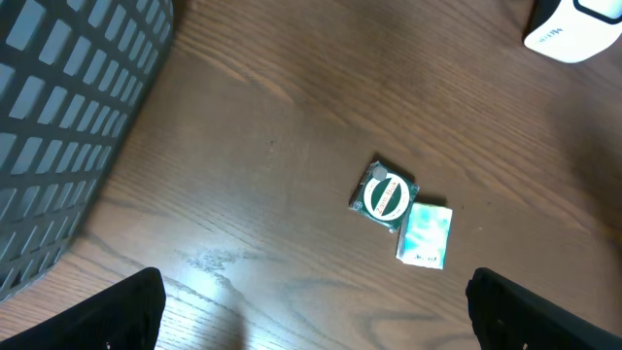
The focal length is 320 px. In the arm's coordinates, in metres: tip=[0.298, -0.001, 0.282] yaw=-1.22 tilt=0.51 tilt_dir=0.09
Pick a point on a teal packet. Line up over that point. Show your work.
Teal packet: pixel (422, 246)
Spot straight below the gripper: (278, 211)
Error right in the image ≈ 0.170 m
Error up in the image ≈ -0.038 m
Image right, in the arm's axes = (cos(yaw), sin(yaw)) = (cos(-1.22), sin(-1.22)) = (0.344, -0.939)
Image up, in the arm's axes = (-sin(yaw), cos(yaw)) = (0.939, 0.344)
Move = error right × image right + error up × image up = 0.170 × (0.344, -0.939) + (-0.038) × (0.939, 0.344) = (0.023, -0.173) m
New position = tip + move = (0.298, -0.001) + (0.023, -0.173) = (0.321, -0.174) m
Distance to move = √(0.023² + (-0.173)²) = 0.175 m
Lined up before the move (within 0.02 m)? 0.175 ≥ 0.02, so no
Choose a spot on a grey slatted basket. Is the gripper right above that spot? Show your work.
Grey slatted basket: pixel (85, 48)
Spot straight below the gripper: (278, 211)
Error right in the image ≈ -0.138 m
Error up in the image ≈ 0.122 m
Image right, in the arm's axes = (cos(yaw), sin(yaw)) = (cos(-1.22), sin(-1.22)) = (0.344, -0.939)
Image up, in the arm's axes = (-sin(yaw), cos(yaw)) = (0.939, 0.344)
Move = error right × image right + error up × image up = -0.138 × (0.344, -0.939) + 0.122 × (0.939, 0.344) = (0.067, 0.172) m
New position = tip + move = (0.298, -0.001) + (0.067, 0.172) = (0.365, 0.171) m
Distance to move = √(0.067² + 0.172²) = 0.185 m
Lined up (within 0.02 m)? 0.185 ≥ 0.02, so no
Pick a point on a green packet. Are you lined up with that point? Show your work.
Green packet: pixel (383, 197)
Spot straight below the gripper: (278, 211)
Error right in the image ≈ 0.123 m
Error up in the image ≈ 0.019 m
Image right, in the arm's axes = (cos(yaw), sin(yaw)) = (cos(-1.22), sin(-1.22)) = (0.344, -0.939)
Image up, in the arm's axes = (-sin(yaw), cos(yaw)) = (0.939, 0.344)
Move = error right × image right + error up × image up = 0.123 × (0.344, -0.939) + 0.019 × (0.939, 0.344) = (0.060, -0.109) m
New position = tip + move = (0.298, -0.001) + (0.060, -0.109) = (0.358, -0.110) m
Distance to move = √(0.060² + (-0.109)²) = 0.124 m
Lined up (within 0.02 m)? 0.124 ≥ 0.02, so no
